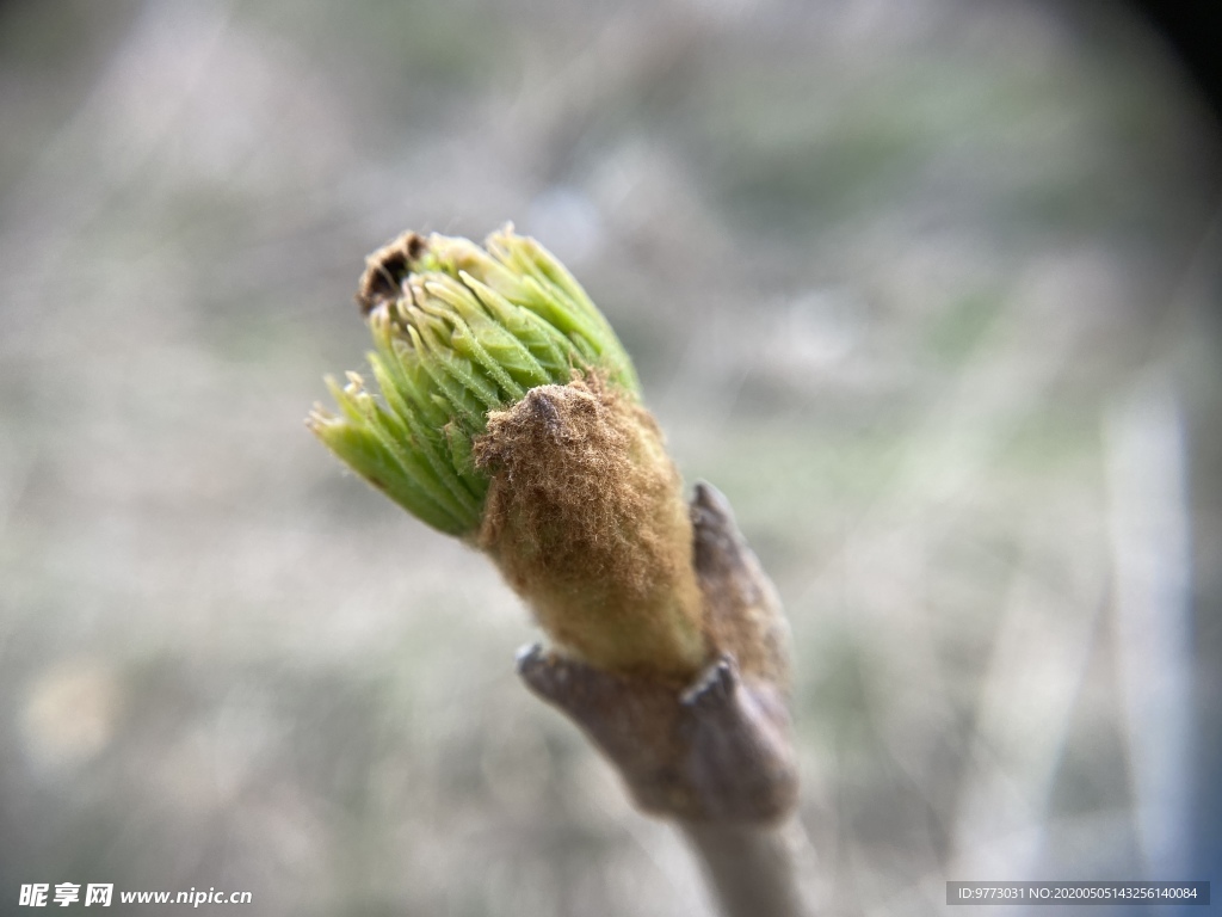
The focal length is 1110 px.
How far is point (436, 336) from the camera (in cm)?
4.0
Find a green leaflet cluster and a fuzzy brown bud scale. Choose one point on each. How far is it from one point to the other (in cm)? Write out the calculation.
Green leaflet cluster: at (458, 364), depth ≈ 4.0 cm
Fuzzy brown bud scale: at (594, 527), depth ≈ 4.2 cm
Difference across the image ≈ 0.8 cm
Depth difference = 4.2 − 4.0 = 0.2 cm
Total distance = √(difference across the image² + depth difference²) = √(0.8² + 0.2²) = 0.8 cm
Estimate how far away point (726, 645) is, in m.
0.050
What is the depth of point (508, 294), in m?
0.042
